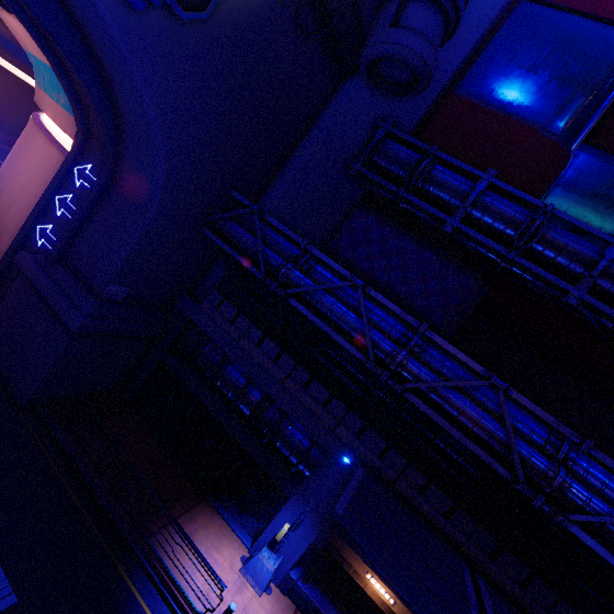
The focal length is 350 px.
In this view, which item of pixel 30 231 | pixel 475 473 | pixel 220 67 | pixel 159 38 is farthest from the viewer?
pixel 30 231

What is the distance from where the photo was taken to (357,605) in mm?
12876

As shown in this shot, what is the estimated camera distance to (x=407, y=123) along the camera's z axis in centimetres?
1659

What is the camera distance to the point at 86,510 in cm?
1086

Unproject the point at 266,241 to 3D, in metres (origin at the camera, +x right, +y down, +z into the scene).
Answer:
(-1.65, -2.68, 14.21)

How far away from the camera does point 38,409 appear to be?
41.3 feet

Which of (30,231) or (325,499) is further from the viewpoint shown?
(30,231)

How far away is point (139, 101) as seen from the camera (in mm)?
9861

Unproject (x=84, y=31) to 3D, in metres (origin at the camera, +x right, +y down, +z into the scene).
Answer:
(-6.08, -7.55, 9.14)

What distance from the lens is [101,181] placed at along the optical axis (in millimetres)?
12538

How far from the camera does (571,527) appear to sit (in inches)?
376

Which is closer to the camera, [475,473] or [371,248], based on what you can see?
[475,473]

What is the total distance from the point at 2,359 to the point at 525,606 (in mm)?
19141

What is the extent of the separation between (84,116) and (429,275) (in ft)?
50.0

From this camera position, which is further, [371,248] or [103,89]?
[371,248]

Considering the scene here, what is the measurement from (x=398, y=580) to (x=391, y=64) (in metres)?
15.0

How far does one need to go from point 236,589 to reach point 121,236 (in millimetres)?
12644

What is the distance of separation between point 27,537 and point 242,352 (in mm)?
8202

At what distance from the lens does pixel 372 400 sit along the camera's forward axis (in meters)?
14.0

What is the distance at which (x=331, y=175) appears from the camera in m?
16.2

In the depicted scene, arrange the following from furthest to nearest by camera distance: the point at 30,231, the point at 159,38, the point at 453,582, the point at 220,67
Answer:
the point at 30,231
the point at 220,67
the point at 453,582
the point at 159,38

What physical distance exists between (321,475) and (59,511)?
8246 mm

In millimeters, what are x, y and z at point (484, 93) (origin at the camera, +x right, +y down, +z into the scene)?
(8518, -10308, 16910)
